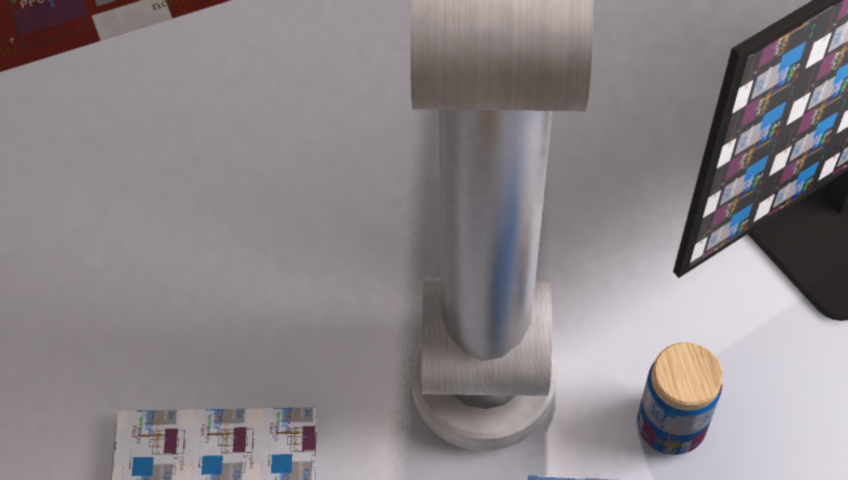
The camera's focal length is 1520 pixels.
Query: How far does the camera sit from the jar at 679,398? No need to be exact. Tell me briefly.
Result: I'd say 1.3 m.
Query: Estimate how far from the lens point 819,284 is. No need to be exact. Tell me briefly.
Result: 1.4 m from the camera.
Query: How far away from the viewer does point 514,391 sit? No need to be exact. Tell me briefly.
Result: I'd say 1.3 m.
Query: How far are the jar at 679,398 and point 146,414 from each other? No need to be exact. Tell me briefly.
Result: That's roughly 0.5 m.
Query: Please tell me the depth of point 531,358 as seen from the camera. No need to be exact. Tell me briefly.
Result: Its depth is about 1.3 m.
